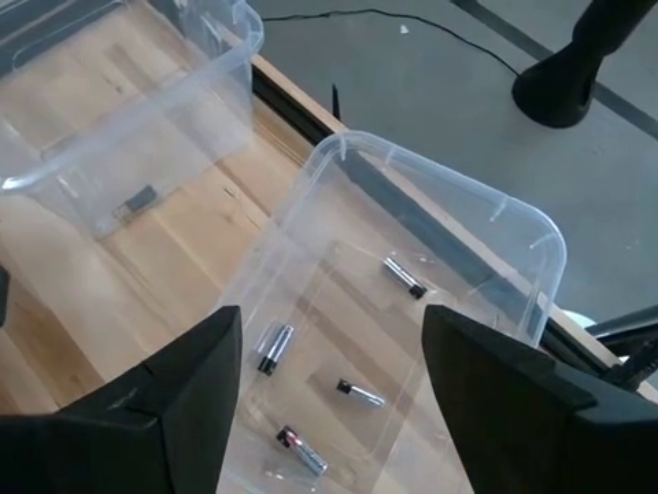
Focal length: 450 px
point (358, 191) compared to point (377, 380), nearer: point (377, 380)
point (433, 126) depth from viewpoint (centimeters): 161
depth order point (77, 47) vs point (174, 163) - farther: point (77, 47)
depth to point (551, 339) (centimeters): 44
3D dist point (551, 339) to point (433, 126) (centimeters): 129
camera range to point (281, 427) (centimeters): 39
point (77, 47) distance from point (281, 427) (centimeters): 52
